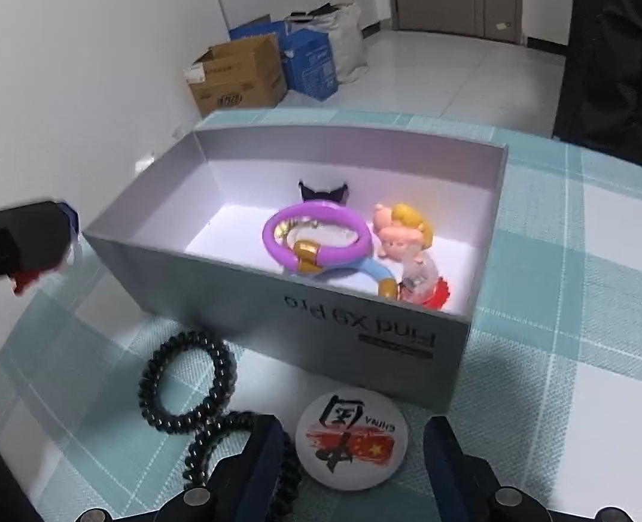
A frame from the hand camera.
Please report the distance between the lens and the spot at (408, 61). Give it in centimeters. 163.4 centimeters
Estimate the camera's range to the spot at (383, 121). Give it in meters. 0.305 meters
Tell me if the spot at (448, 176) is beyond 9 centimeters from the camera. Yes
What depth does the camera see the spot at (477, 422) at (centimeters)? 12.2 centimeters
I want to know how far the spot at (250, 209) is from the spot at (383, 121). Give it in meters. 0.146 meters
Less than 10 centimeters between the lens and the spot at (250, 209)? No
